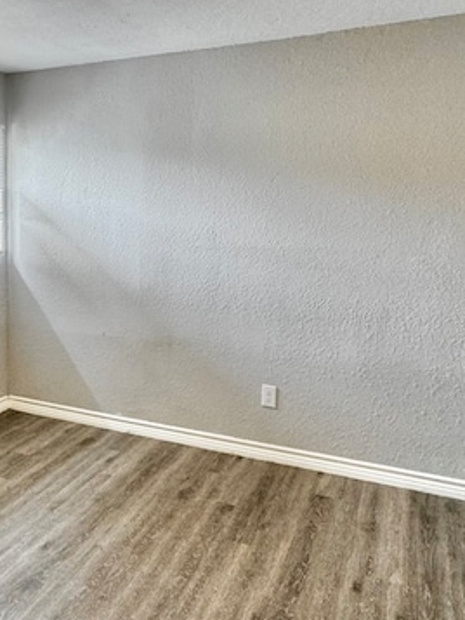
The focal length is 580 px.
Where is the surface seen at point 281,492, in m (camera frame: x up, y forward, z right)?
(-0.86, 3.24, 0.19)

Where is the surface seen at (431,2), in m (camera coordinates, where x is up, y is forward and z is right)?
(1.45, 2.76, 0.90)

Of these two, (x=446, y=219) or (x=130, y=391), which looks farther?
(x=130, y=391)

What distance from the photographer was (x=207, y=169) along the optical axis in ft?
11.2

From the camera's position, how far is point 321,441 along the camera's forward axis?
3515 mm

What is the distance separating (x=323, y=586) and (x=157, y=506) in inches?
32.4

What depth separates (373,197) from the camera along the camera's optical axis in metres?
3.24

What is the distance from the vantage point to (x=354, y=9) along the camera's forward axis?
279cm

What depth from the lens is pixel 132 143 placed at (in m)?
3.51

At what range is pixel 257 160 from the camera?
3349 millimetres

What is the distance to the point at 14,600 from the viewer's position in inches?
86.0

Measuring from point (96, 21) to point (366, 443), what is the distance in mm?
2607

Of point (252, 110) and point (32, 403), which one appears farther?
point (32, 403)

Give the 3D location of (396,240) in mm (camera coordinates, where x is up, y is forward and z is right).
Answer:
(397, 3236, 800)

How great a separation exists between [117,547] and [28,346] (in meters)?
1.78

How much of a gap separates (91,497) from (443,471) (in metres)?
1.75

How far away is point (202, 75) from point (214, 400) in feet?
6.33

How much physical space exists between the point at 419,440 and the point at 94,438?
179 centimetres

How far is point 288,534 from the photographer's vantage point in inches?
113

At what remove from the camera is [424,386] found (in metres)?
3.32
